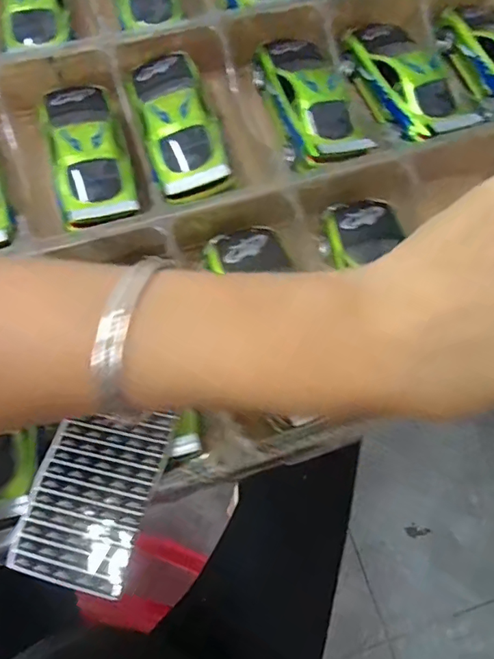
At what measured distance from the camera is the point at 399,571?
0.959 metres

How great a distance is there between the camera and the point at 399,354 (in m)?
0.147

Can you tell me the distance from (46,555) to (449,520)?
96.7 cm

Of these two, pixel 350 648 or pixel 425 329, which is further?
pixel 350 648

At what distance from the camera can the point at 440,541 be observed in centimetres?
96.3

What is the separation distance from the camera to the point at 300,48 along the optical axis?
0.361 metres

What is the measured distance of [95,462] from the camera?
0.234 meters

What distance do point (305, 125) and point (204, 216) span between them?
10.2 centimetres

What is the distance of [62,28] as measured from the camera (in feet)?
1.157

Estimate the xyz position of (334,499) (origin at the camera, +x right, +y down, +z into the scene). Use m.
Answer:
(0.098, 0.191, 0.533)

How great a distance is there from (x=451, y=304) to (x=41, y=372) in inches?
5.49

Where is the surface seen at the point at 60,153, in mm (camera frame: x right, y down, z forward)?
(-117, -110, 298)

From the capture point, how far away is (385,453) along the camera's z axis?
3.301 ft

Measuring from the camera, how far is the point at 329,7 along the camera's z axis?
0.360 meters

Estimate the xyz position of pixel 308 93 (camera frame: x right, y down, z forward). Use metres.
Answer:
(0.042, -0.162, 0.326)

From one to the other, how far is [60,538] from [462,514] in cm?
98.3

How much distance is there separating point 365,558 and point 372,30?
94.3 centimetres

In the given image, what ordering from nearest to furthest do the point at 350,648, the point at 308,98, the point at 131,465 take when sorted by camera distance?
the point at 131,465
the point at 308,98
the point at 350,648

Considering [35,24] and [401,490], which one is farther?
[401,490]

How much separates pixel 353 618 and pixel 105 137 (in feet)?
3.292

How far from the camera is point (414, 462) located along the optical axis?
992mm

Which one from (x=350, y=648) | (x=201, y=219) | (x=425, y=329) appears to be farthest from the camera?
(x=350, y=648)

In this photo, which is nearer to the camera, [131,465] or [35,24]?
[131,465]
